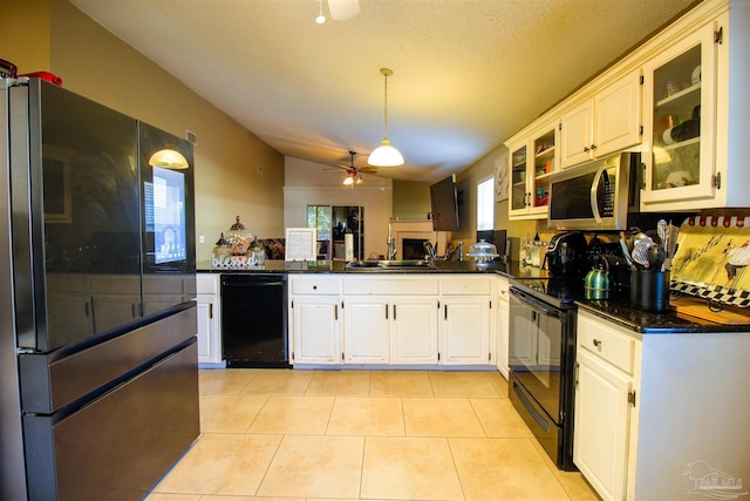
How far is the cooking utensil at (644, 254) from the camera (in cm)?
153.3
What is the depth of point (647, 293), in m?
1.516
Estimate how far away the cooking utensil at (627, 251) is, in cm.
158.7
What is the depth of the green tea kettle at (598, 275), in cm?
187.5
